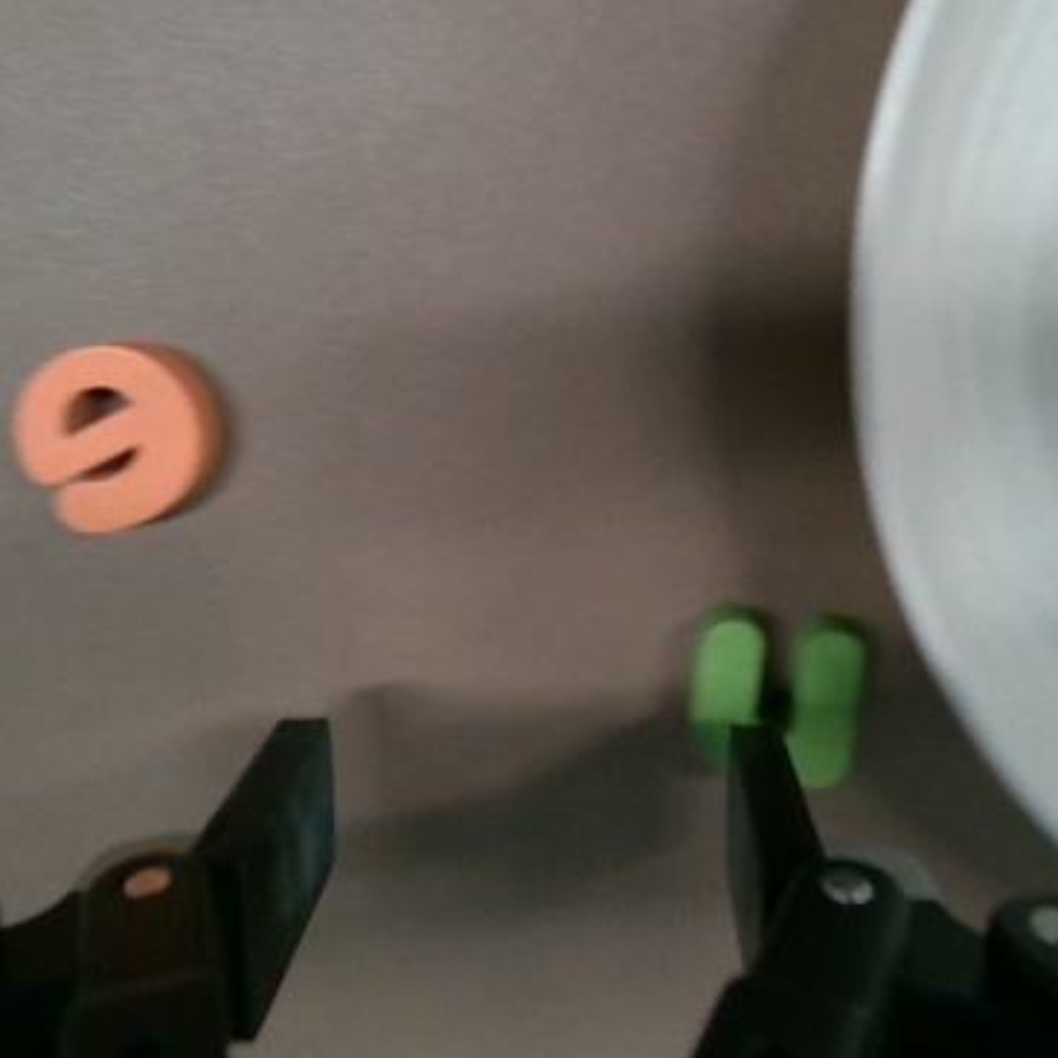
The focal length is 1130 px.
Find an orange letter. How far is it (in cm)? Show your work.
Pixel: (126, 463)
Edge pixels: (40, 482), (200, 376)
Span in the image = sqrt((200 - 40)^2 + (482 - 376)^2) = 192 px
Physical span ≈ 2.6 cm
Distance from the camera = focal length * physical span / span in the image = 1130 * 2.6 / 192 = 15.3 cm
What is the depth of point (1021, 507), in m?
0.15
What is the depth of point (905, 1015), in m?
0.10
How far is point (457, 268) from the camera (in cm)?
15.9
